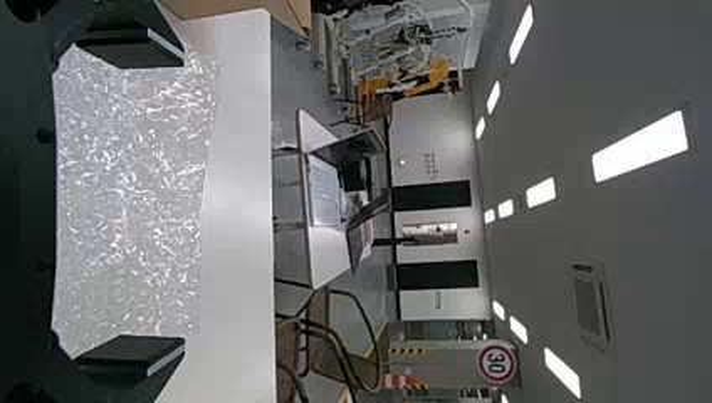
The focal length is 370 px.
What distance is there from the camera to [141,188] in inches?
12.30

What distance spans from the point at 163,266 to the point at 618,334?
12.945 feet

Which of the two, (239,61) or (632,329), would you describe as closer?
(239,61)

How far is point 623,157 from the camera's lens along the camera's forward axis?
9.892ft

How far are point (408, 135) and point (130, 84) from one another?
7.414m

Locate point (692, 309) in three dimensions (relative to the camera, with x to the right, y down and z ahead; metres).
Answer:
(2.145, 0.711, 2.342)

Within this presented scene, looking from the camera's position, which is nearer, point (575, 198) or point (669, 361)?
point (669, 361)

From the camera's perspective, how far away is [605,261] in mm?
3378

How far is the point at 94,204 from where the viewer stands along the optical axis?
26.7cm

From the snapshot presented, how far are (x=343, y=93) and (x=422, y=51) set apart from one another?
1217 mm

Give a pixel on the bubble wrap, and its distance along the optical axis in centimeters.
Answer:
(133,193), 30.3 centimeters

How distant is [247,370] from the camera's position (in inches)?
20.20

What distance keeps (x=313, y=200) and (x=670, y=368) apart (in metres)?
2.965

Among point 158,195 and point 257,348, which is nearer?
point 158,195

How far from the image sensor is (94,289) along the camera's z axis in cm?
26.5

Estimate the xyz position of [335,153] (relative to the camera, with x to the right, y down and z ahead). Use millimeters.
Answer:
(-94, -167, 1317)

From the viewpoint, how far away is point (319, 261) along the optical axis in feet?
4.108

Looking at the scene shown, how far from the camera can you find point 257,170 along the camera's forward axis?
605 millimetres
